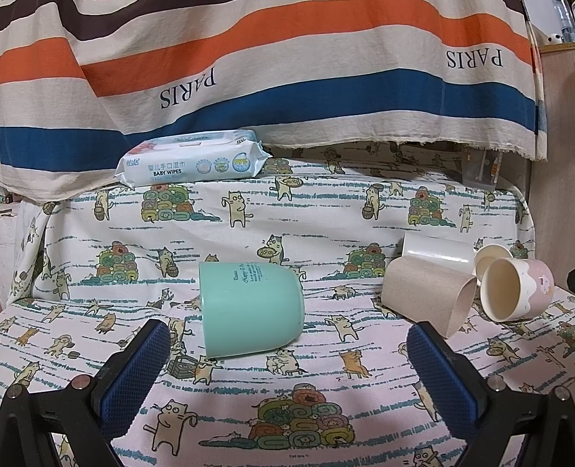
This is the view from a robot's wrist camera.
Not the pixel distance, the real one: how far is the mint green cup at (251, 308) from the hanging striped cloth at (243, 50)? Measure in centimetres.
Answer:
38.2
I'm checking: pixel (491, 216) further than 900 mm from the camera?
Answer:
no
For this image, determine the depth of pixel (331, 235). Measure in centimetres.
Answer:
41.1
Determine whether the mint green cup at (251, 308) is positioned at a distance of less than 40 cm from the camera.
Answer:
yes
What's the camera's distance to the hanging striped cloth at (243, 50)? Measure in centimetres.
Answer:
37.2
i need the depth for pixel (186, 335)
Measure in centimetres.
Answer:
26.8
